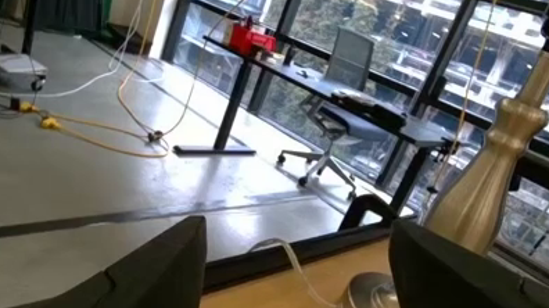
Input: closest to cam between the spot at pixel (458, 304) and the spot at pixel (176, 28)? Answer in JSON.
Output: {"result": "spot at pixel (458, 304)"}
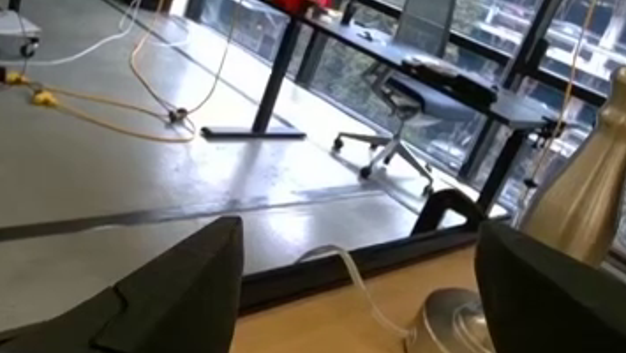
Input: closest to cam between the spot at pixel (436, 48) and the spot at pixel (524, 300)? Answer in JSON.
Output: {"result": "spot at pixel (524, 300)"}
